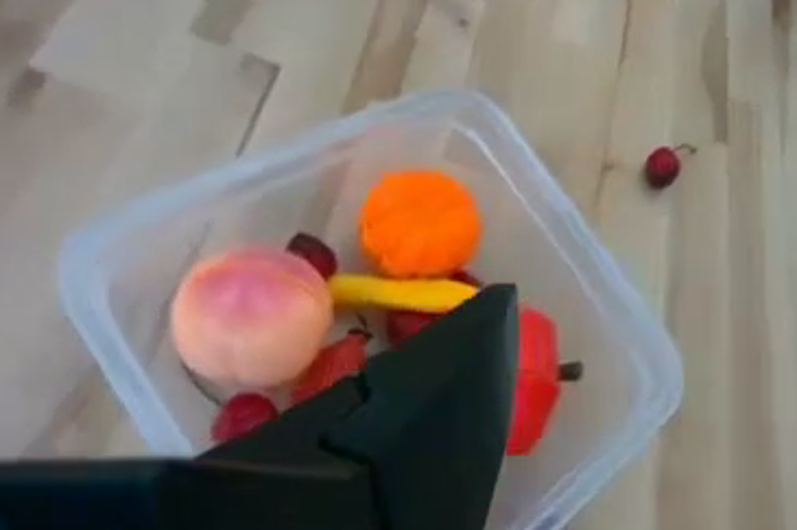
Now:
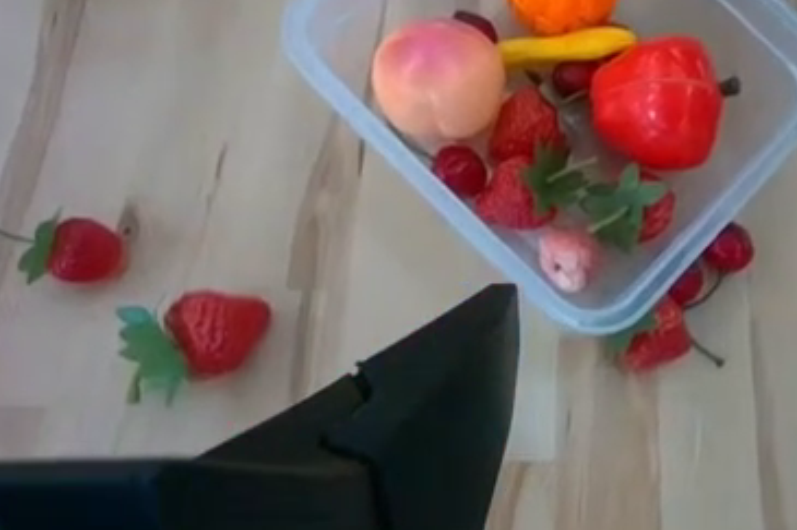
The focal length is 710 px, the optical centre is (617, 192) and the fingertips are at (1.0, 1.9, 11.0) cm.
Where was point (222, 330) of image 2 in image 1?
out of view
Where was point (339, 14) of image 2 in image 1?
[144, 243]
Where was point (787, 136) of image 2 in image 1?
[625, 441]
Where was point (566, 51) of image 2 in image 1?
[405, 300]
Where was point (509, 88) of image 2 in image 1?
[333, 333]
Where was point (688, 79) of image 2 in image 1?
[530, 360]
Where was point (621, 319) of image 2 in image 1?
out of view
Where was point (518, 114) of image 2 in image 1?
[333, 366]
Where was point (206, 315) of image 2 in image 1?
out of view
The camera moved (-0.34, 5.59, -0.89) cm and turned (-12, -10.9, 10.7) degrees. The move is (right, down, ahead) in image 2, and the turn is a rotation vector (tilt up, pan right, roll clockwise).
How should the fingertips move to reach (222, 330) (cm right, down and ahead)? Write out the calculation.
Match in image 1: out of view, so can't triangulate
Depth by eye ~ 25.0 cm
Right of the camera ~ -14.1 cm
Down from the camera ~ 4.9 cm
Offset = (right, down, depth) - fingertips = (-14.1, 4.9, 25.0) - (1.0, 1.9, 11.0) = (-15.1, 3.0, 14.0) cm
Between the fingers? no
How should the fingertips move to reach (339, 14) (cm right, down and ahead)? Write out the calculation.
Match in image 1: (144, 243)
Lens distortion: small
Corrected for the turn = (144, 243) rotated by (12, 10.9, -10.7) degrees = (322, 163)
Shift in y = 163 - 14 = 149 px
Pixels from centre = 163 - 192 = -29 px
Depth = (focal length * move down - pixels from centre * move ahead) / shift = (710 * 5.59 - (-29) * (-0.89)) / 149 = (3968.9 - 25.81) / 149 = 3943.09 / 149 = 26.5 cm
Right of the camera = (x - centre x) * depth / focal length = (339 - 617) * 26.5 / 710 = -10.4 cm
Down from the camera = (y - centre y) * depth / focal length = (14 - 192) * 26.5 / 710 = -6.6 cm
Offset = (right, down, depth) - fingertips = (-10.4, -6.6, 26.5) - (1.0, 1.9, 11.0) = (-11.4, -8.5, 15.5) cm
Between the fingers? no
